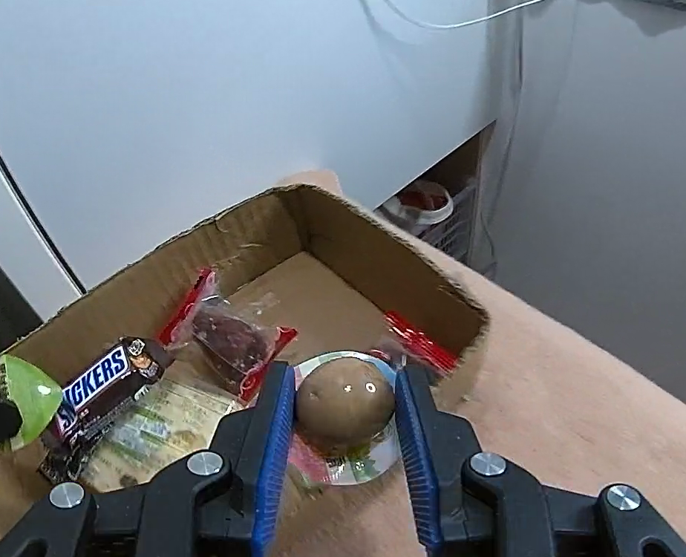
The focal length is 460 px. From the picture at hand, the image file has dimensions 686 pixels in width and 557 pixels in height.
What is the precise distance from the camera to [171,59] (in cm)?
28.6

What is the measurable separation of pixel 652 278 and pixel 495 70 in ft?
1.34

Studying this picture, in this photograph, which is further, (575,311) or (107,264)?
(575,311)

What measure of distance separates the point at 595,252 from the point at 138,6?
2.358 feet

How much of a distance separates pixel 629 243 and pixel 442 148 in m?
0.33

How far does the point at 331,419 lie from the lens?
0.375 ft

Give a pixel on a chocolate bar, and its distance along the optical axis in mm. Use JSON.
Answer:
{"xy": [106, 383], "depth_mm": 200}

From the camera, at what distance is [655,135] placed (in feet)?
1.59

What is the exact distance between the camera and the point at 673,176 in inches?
19.44

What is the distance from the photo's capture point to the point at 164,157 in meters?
0.33

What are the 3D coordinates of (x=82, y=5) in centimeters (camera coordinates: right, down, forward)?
(-16.6, -17.2, 21.7)

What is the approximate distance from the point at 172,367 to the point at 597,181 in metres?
0.63

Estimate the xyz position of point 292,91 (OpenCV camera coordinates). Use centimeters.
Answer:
(-4.5, -16.6, 38.2)

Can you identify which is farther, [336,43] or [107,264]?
[336,43]

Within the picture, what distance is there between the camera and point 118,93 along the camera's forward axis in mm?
271

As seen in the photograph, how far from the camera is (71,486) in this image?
6.6 cm

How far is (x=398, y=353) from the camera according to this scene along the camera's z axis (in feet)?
0.76

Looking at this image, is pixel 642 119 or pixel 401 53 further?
pixel 642 119

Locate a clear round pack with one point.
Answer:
(345, 402)
